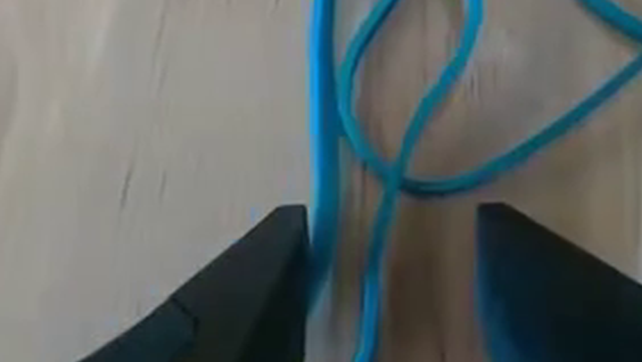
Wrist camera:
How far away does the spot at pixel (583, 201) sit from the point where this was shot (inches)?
approx. 4.1 in
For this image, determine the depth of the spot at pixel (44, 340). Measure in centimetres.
approx. 11.0 cm
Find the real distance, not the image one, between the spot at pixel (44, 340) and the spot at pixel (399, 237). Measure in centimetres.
approx. 5.4 cm
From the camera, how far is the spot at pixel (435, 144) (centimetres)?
approx. 10.7 cm
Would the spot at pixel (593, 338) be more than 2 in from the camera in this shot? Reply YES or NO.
YES
